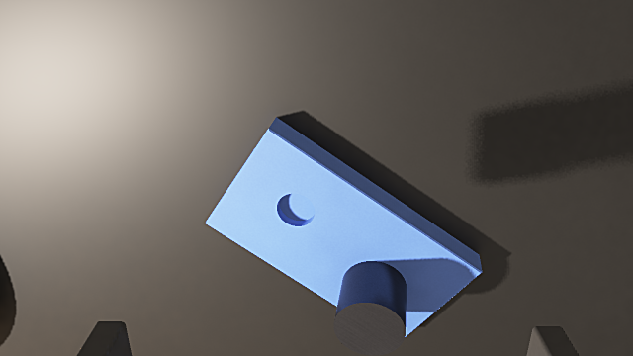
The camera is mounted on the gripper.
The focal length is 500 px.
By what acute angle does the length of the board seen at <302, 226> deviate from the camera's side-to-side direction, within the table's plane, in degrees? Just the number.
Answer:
33
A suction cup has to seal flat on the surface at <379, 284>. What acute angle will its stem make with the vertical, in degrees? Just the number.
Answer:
90
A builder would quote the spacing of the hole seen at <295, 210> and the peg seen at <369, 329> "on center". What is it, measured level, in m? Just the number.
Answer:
0.048
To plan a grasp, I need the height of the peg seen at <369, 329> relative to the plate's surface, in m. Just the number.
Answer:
0.025
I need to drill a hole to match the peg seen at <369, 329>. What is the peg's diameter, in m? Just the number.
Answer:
0.027
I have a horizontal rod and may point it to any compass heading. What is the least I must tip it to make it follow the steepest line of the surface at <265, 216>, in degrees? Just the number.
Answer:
0
